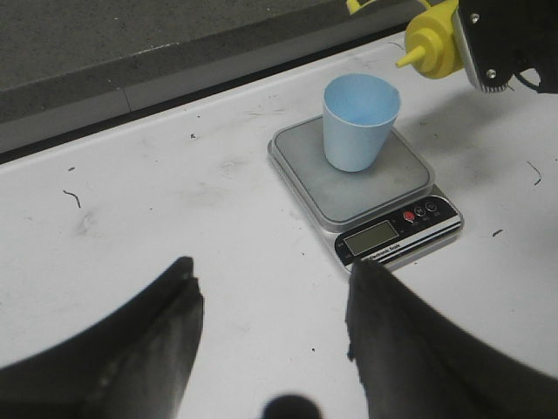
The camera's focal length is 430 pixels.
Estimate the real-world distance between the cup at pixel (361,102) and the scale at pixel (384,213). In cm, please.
11.8 centimetres
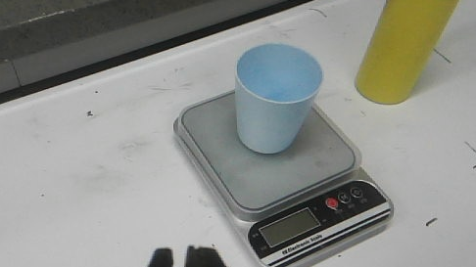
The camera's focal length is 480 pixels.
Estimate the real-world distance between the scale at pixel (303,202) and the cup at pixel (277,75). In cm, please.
12.0 centimetres
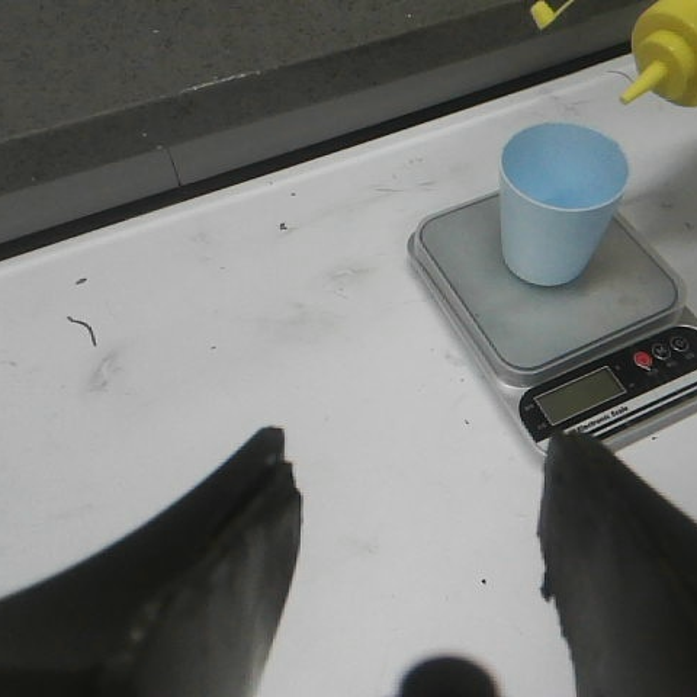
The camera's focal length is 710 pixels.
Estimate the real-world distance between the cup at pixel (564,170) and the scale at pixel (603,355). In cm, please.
11.8 centimetres
